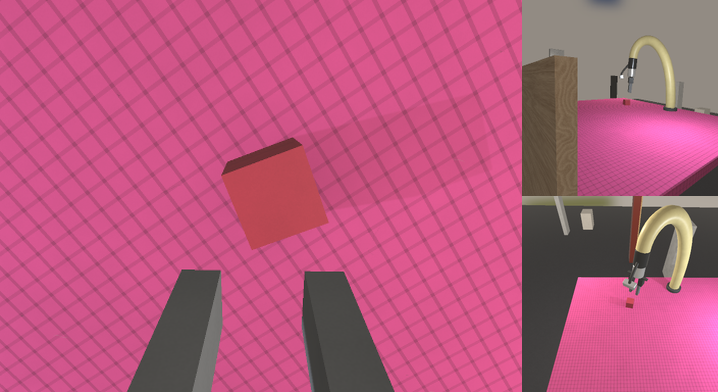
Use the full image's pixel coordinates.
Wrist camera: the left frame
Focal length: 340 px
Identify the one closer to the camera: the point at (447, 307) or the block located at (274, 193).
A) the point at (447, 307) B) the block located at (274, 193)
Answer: B
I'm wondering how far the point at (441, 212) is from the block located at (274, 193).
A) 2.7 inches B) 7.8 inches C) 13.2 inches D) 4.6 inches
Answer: D
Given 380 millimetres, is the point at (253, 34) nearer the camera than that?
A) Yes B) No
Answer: A
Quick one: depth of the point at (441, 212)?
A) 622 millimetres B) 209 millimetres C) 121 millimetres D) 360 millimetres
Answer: B
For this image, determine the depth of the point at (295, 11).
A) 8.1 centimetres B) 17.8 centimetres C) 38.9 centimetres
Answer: B
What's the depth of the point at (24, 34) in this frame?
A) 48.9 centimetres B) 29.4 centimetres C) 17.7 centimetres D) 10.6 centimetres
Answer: C
